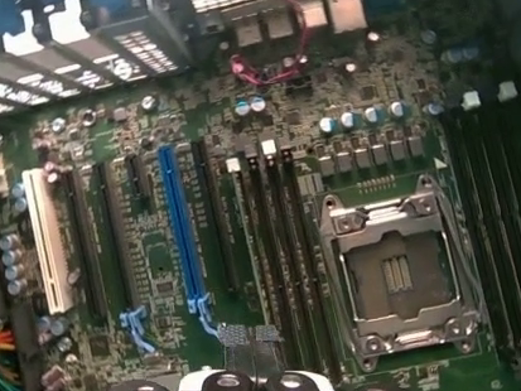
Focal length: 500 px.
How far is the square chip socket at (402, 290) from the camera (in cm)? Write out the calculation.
Physical span ≈ 8.5 cm
Opposite edges: (385, 200), (414, 349)
Span in the image = sqrt((414 - 385)^2 + (349 - 200)^2) = 152 px
Distance from the camera = focal length * physical span / span in the image = 500 * 8.5 / 152 = 28.0 cm
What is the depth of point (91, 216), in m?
0.306
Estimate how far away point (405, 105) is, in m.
0.290
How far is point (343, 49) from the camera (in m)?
0.295
